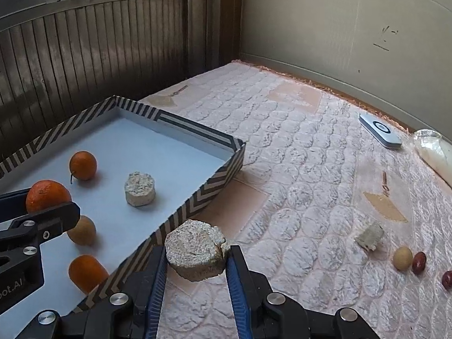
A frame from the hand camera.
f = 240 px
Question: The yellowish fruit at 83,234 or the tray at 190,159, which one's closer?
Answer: The yellowish fruit.

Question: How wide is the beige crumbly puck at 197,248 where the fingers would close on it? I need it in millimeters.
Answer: 29 millimeters.

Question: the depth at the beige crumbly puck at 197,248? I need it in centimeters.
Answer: 11.3 centimeters.

